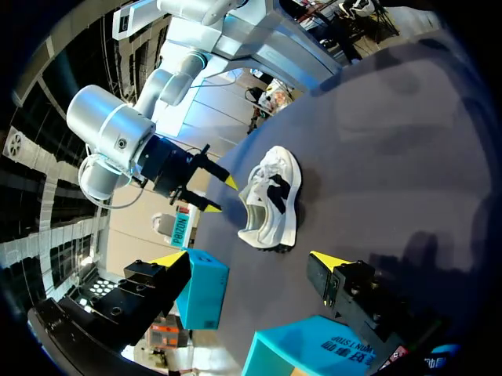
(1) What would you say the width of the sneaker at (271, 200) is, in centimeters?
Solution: Approximately 13.7 cm.
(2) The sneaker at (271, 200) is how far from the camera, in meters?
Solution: Approximately 0.361 m.
